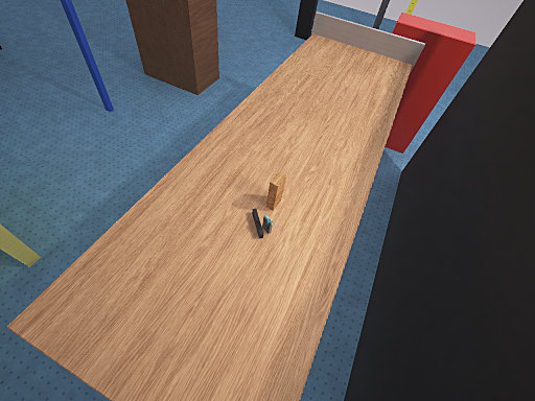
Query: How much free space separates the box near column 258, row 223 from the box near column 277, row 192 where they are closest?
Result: approximately 0.037 m
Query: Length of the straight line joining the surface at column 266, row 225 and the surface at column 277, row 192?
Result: approximately 0.091 m
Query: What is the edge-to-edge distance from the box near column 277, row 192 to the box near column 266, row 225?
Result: approximately 0.056 m
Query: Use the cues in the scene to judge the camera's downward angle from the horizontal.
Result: approximately 52°
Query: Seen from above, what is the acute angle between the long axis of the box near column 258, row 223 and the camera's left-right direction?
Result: approximately 75°
